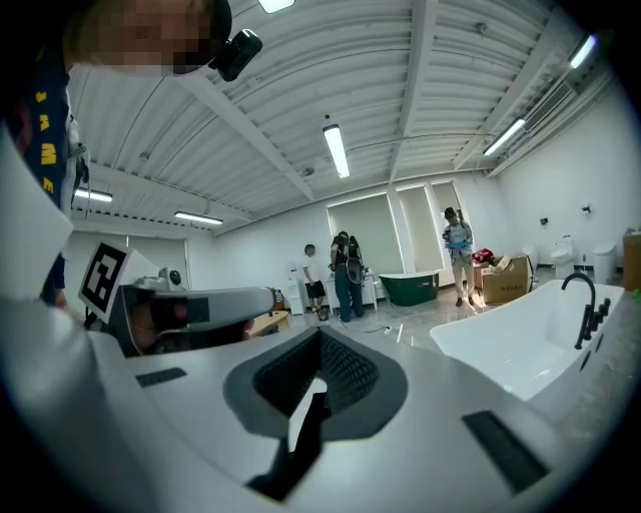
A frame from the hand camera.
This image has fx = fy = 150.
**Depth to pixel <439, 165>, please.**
2.836 m

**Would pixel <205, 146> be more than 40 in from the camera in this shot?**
yep

